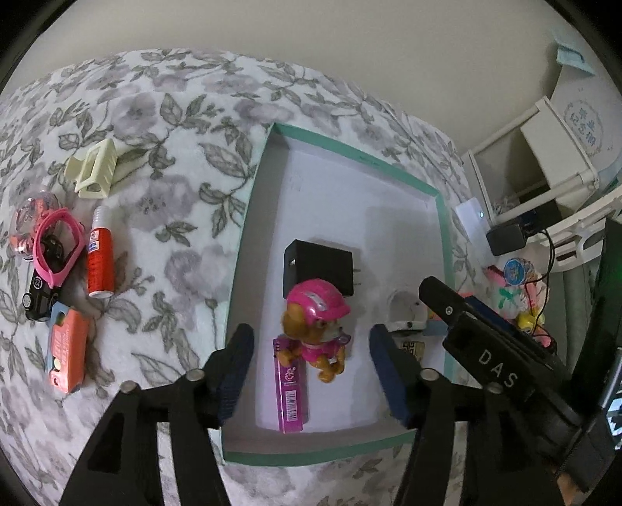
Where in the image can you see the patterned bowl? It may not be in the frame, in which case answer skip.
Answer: skip
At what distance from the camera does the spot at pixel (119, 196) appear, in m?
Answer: 0.158m
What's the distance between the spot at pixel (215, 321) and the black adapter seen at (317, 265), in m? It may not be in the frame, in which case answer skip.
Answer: 0.089m
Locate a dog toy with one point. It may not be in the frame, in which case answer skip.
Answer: (317, 323)
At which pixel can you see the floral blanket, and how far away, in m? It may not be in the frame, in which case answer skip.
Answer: (175, 218), 0.176m
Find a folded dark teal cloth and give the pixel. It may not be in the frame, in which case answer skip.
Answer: skip
